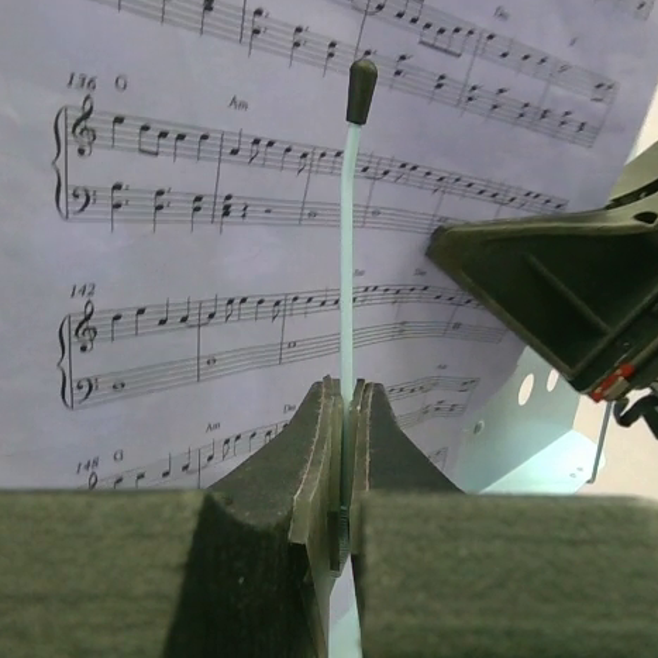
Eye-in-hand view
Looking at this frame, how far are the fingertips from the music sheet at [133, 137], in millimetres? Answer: 82 mm.
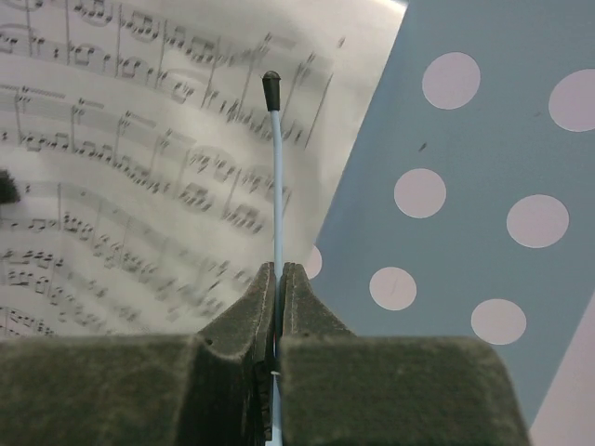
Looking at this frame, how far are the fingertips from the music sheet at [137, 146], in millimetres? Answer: 88 mm.
